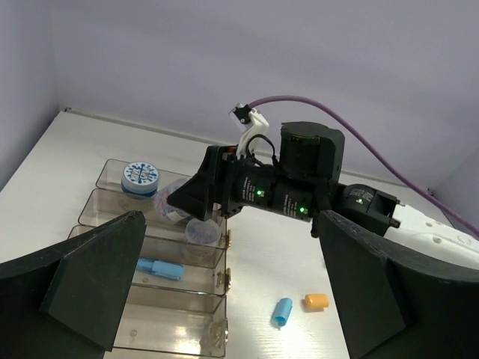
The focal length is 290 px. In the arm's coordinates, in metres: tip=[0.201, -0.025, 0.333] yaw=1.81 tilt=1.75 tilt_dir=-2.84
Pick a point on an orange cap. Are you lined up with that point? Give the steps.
Orange cap: at (313, 301)
Spot straight below the gripper: below the picture
Error right in the picture ≈ 0.233 m
Error up in the picture ≈ 0.147 m
Picture right, in the arm's axes = (cos(yaw), sin(yaw)) = (cos(1.81), sin(1.81)) = (-0.237, 0.972)
Picture up, in the arm's axes = (-sin(yaw), cos(yaw)) = (-0.972, -0.237)
Move = error right × picture right + error up × picture up = 0.233 × (-0.237, 0.972) + 0.147 × (-0.972, -0.237) = (-0.198, 0.192) m
Goal = tip + move = (0.201, -0.025) + (-0.198, 0.192) = (0.003, 0.167) m
Distance to move = √((-0.198)² + 0.192²) = 0.276 m
Lined up (within 0.02 m)? 0.276 ≥ 0.02, so no
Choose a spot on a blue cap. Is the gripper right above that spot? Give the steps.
Blue cap: at (283, 308)
Spot straight below the gripper: below the picture
Error right in the picture ≈ 0.176 m
Error up in the picture ≈ 0.127 m
Picture right, in the arm's axes = (cos(yaw), sin(yaw)) = (cos(1.81), sin(1.81)) = (-0.237, 0.972)
Picture up, in the arm's axes = (-sin(yaw), cos(yaw)) = (-0.972, -0.237)
Move = error right × picture right + error up × picture up = 0.176 × (-0.237, 0.972) + 0.127 × (-0.972, -0.237) = (-0.165, 0.141) m
Goal = tip + move = (0.201, -0.025) + (-0.165, 0.141) = (0.036, 0.116) m
Distance to move = √((-0.165)² + 0.141²) = 0.217 m
Lined up (within 0.02 m)? 0.217 ≥ 0.02, so no
